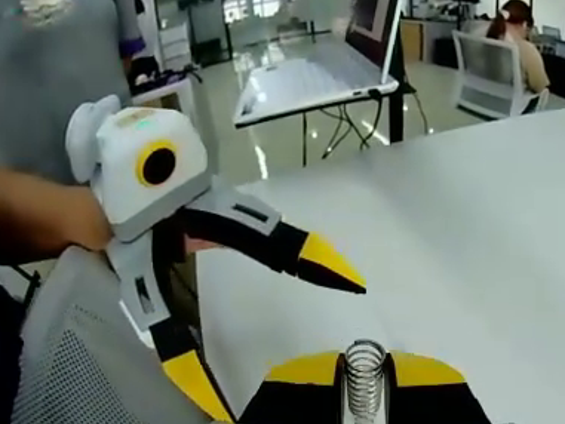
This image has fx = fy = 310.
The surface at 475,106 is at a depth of 1644 millimetres.
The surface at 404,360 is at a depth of 94 millimetres.
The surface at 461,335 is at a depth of 254 millimetres.
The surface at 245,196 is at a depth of 218 millimetres.
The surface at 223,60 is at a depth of 5107 millimetres.
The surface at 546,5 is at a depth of 2917 millimetres.
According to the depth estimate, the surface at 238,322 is 336 millimetres from the camera.
